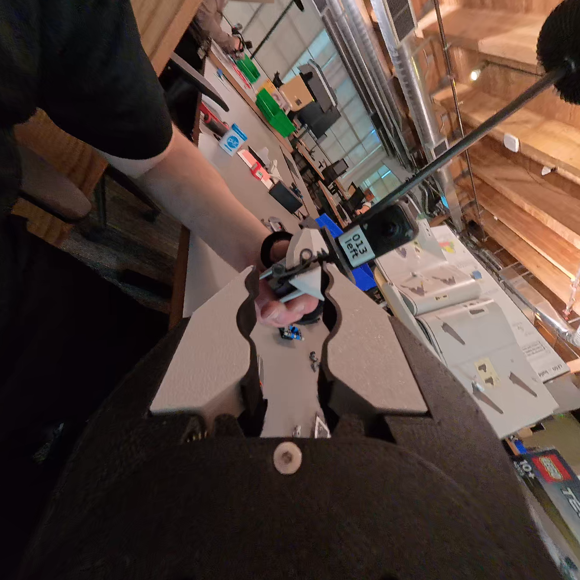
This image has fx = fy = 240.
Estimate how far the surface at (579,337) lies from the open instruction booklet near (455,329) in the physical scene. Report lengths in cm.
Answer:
641.4 centimeters.
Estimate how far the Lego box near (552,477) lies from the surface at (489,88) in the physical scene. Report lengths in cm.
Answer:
572.8 centimeters.
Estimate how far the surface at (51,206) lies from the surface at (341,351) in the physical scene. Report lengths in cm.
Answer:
53.6 centimeters.
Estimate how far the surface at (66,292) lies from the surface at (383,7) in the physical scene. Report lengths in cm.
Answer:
521.0 centimeters.
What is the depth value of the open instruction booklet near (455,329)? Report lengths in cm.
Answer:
50.5 centimeters.
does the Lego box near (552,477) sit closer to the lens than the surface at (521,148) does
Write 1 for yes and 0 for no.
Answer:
1
